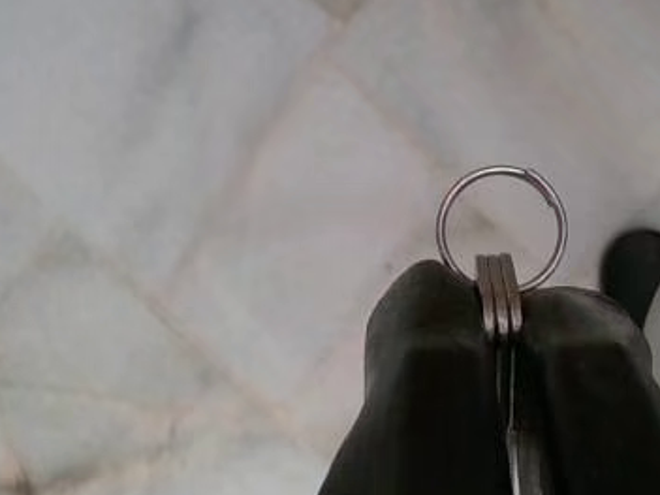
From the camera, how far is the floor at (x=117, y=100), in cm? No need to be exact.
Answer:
around 69 centimetres
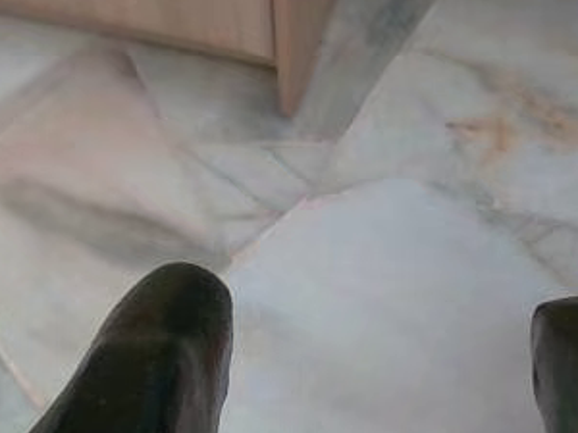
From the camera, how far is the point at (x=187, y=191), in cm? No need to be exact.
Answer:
around 82 centimetres
